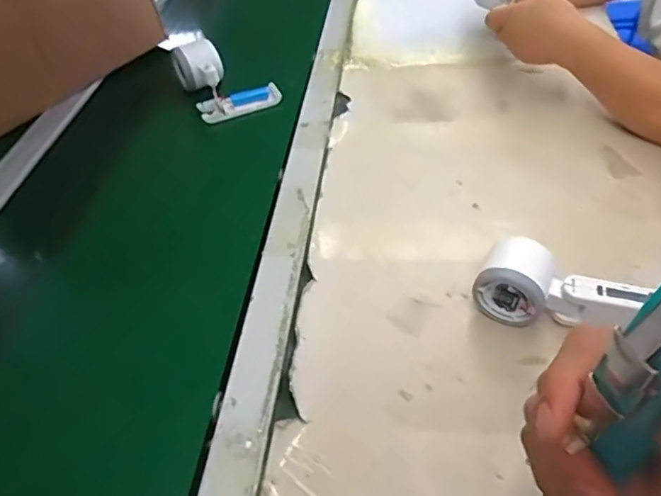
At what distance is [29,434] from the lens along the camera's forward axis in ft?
1.71

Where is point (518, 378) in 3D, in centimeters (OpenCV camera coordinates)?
(14.8, 10.2, 40.3)

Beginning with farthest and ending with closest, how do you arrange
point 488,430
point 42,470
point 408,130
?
point 408,130 > point 42,470 > point 488,430

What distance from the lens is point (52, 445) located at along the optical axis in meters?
0.52

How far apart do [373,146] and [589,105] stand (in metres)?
0.27

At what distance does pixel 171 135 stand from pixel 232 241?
180 millimetres

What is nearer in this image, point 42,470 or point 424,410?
point 424,410

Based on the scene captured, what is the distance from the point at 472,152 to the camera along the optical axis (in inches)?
23.27

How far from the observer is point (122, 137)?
747 millimetres

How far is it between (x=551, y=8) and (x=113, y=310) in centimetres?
62.7

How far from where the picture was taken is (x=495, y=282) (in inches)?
16.44

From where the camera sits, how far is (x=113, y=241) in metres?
0.69

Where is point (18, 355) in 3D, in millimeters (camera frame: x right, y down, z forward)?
(-320, 111, 570)

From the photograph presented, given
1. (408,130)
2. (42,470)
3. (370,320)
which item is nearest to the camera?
(370,320)

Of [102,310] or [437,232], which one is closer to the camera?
[437,232]

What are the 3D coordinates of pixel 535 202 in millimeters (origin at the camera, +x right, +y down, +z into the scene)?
(216, -48, 536)

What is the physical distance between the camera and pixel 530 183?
557 mm

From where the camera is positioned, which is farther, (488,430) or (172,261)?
(172,261)

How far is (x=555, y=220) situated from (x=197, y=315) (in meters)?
0.45

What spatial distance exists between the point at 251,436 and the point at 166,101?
0.57 metres

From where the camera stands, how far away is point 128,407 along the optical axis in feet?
1.95

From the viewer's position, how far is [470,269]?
1.571 feet

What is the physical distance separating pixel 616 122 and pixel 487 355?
36.3 centimetres
